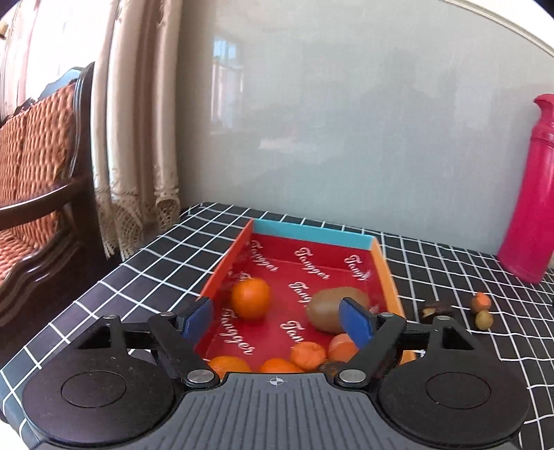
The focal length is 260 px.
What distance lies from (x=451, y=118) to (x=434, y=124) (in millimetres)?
43

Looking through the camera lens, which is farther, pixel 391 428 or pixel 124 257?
pixel 124 257

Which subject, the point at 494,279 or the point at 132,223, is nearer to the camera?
the point at 494,279

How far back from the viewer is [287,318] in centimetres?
26.3

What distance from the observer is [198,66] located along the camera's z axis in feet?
1.578

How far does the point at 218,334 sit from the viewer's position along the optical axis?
23.4cm

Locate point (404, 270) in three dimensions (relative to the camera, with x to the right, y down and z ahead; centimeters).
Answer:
(19.8, 4.9, 36.6)

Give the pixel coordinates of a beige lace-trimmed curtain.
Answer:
(139,121)

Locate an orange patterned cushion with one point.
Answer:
[38, 145]

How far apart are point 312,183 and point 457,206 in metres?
0.319

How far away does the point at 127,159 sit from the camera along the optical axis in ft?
1.532

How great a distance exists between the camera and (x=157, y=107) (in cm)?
46.2

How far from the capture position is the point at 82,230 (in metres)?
0.541

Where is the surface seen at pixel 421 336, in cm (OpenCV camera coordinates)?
(5.5, 3.7, 8.3)

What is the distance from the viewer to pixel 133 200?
1.665 ft

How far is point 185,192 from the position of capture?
621mm

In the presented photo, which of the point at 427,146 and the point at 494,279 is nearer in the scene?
the point at 494,279

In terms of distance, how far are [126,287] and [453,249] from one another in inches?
22.38

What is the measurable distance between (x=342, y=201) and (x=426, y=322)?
0.325 metres
